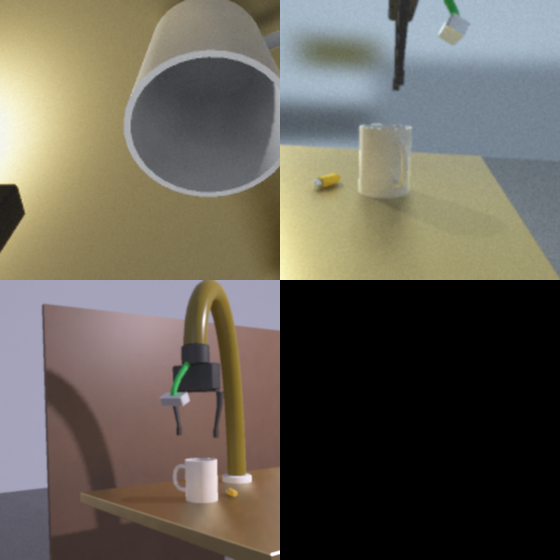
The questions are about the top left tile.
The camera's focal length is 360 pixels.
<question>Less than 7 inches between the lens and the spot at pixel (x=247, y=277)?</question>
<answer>no</answer>
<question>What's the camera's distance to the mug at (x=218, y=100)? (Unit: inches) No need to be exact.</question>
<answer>It's roughly 10 inches from the lens.</answer>
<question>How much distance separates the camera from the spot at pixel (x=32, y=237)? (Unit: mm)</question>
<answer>It's 376 millimeters away.</answer>
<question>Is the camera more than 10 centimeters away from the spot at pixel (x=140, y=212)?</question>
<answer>yes</answer>
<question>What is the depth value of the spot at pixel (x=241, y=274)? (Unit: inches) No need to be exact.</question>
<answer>Its depth is about 15 inches.</answer>
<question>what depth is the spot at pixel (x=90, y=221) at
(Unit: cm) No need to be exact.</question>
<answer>Approximately 36 centimeters.</answer>
